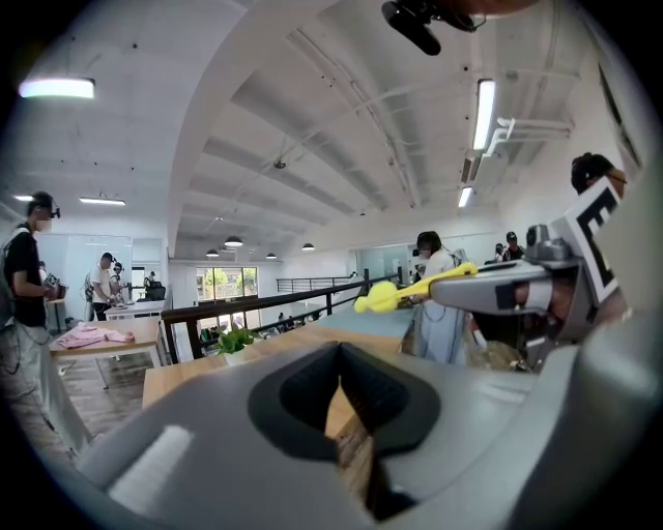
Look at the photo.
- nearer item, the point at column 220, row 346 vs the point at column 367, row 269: the point at column 220, row 346
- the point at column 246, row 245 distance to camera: 6.34 m
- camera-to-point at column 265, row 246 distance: 7.01 m
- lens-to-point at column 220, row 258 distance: 5.78 m
